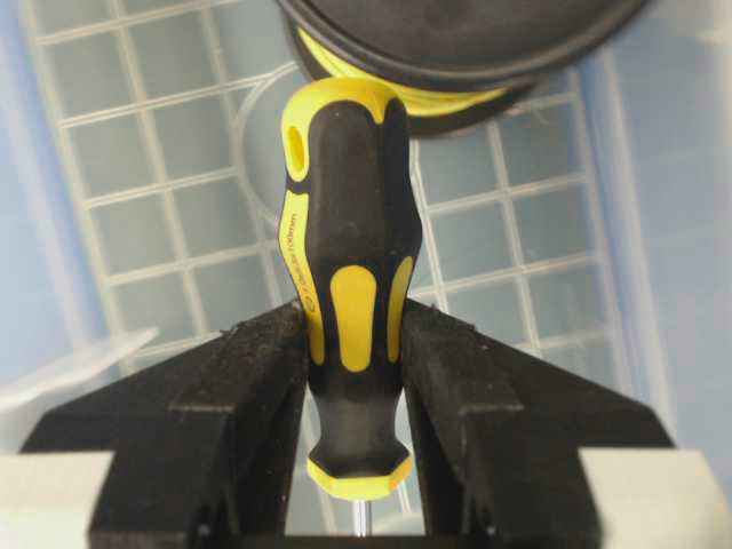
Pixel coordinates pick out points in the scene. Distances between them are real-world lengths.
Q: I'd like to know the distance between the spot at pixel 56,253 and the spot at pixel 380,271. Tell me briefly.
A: Roughly 15.1 centimetres in a straight line.
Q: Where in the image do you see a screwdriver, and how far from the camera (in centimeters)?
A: 347,287, 12.1 centimetres
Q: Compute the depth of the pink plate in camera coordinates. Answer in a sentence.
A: This image doesn't seem to have a pink plate in it.
